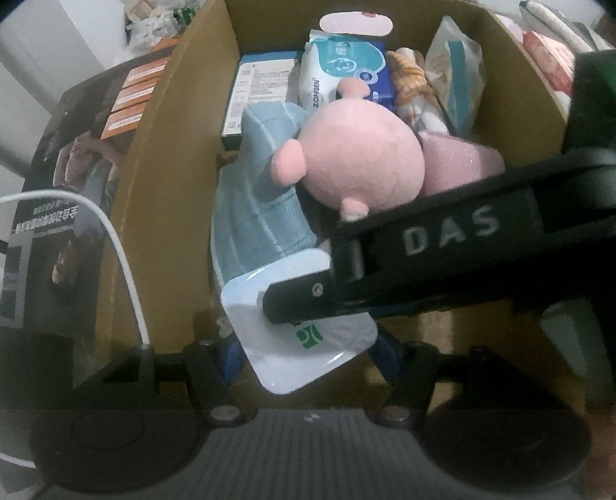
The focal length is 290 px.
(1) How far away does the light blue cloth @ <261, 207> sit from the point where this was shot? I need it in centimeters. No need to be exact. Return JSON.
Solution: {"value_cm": 19}
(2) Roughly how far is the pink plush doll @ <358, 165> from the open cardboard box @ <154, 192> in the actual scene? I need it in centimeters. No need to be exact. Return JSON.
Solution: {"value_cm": 12}
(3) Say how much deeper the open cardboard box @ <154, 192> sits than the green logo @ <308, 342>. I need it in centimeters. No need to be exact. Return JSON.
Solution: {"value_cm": 2}
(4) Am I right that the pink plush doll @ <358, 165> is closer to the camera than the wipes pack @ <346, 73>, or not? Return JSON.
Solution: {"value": true}
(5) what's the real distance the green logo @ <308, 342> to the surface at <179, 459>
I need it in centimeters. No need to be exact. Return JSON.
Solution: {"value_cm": 8}
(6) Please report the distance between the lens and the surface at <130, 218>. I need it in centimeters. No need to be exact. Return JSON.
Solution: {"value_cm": 12}
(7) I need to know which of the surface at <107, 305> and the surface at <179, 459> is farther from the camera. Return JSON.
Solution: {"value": "surface at <107, 305>"}
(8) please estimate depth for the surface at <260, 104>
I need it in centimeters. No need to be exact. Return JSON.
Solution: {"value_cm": 19}
